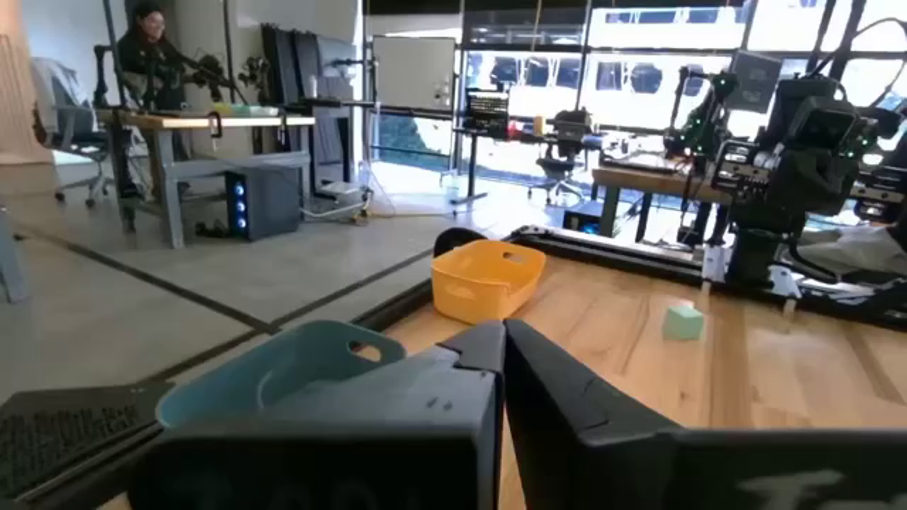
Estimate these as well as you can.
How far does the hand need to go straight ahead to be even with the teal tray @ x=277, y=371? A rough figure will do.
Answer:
0.21 meters
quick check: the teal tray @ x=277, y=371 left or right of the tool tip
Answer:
left
